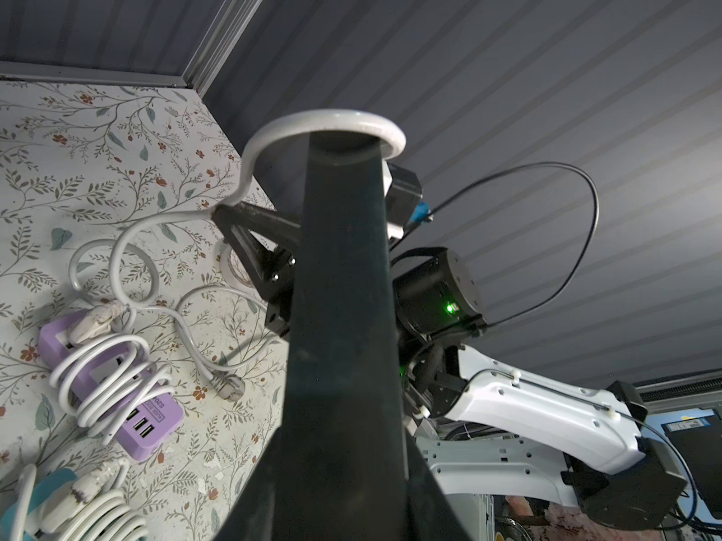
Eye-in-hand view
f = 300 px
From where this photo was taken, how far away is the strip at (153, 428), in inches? Roughly 11.3 in.
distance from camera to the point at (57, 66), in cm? That's 41.6 cm.
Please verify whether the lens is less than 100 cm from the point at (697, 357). Yes.
